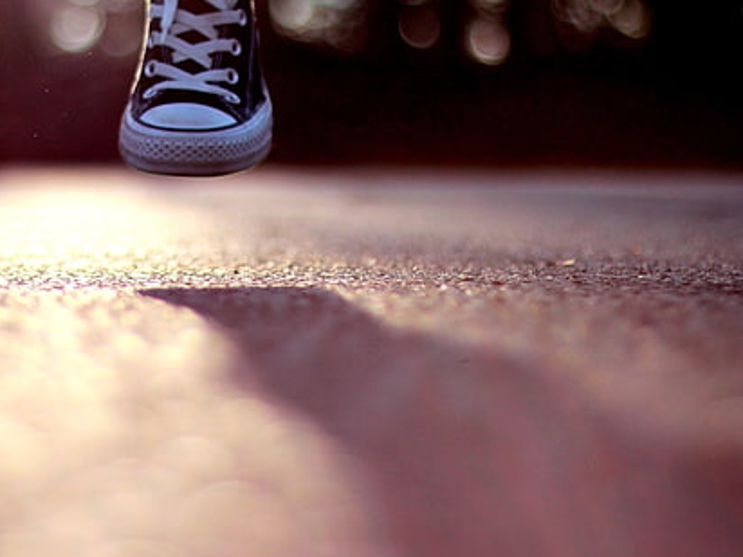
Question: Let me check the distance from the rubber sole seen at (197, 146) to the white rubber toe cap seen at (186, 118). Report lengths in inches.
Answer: Approximately 0.8 in

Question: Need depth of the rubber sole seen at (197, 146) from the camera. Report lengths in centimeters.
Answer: Approximately 98.1 cm

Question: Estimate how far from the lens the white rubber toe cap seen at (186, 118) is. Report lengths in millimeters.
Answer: Approximately 986 mm

